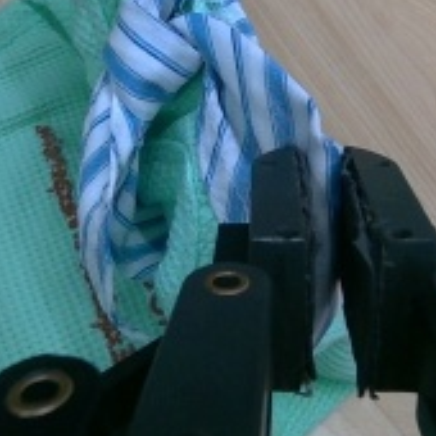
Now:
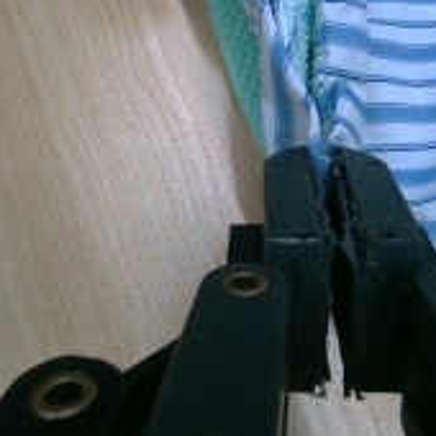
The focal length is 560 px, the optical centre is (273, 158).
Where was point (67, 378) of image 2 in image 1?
on the gripper
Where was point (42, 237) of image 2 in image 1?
out of view
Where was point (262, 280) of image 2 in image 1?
on the gripper
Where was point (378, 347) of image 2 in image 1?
on the gripper
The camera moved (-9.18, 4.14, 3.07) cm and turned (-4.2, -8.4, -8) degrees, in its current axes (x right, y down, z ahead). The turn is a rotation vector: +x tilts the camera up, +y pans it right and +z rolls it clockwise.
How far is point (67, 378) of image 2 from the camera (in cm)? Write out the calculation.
In image 1: it moves with the camera, so can't triangulate
Depth by eye ≈ 5.7 cm
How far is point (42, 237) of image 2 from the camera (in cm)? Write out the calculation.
In image 1: out of view, so can't triangulate
Depth by eye ≈ 12.1 cm
